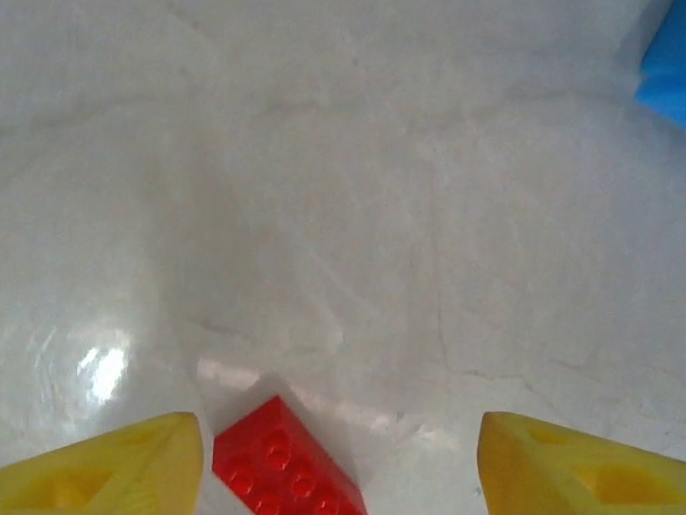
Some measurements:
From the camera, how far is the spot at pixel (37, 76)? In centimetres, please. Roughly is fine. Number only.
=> 15
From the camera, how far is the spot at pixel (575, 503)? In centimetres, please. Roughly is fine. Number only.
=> 6
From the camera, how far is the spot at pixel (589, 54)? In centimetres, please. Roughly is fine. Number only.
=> 18
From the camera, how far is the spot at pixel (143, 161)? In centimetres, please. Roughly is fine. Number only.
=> 16
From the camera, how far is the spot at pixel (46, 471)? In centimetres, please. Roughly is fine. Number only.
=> 7
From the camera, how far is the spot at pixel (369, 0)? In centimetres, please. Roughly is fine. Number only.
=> 16
